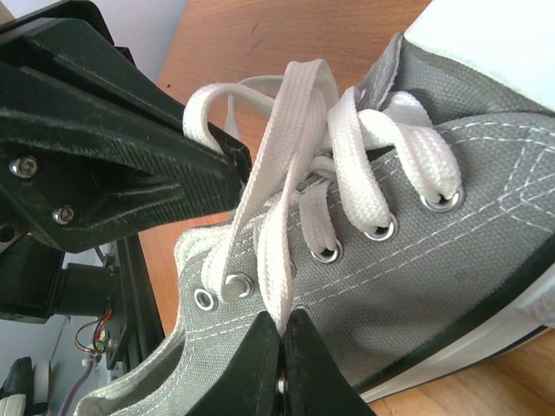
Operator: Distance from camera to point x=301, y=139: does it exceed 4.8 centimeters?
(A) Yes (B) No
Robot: A
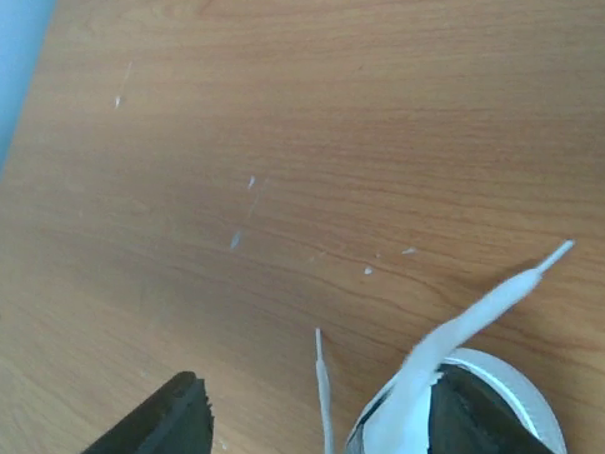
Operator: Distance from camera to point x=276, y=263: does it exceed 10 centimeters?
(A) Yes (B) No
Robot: A
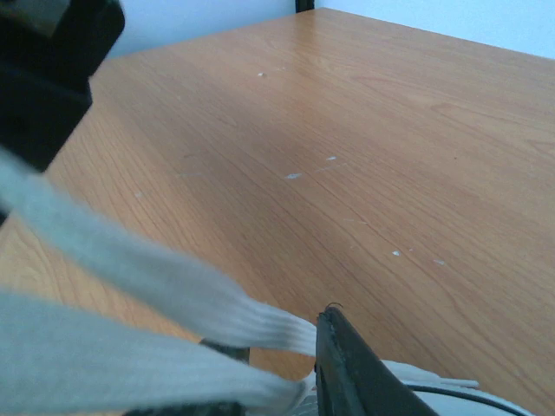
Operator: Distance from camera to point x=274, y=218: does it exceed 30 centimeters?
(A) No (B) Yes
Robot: A
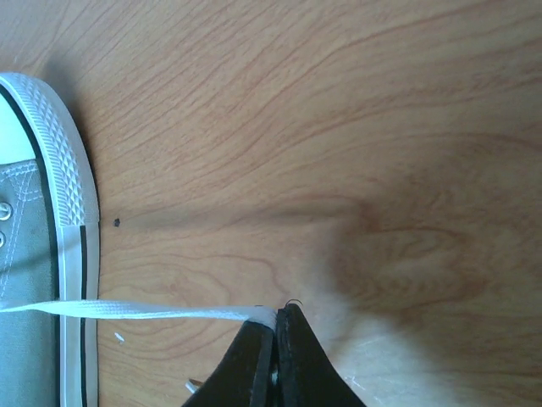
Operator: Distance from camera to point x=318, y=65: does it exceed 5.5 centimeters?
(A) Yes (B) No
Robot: A
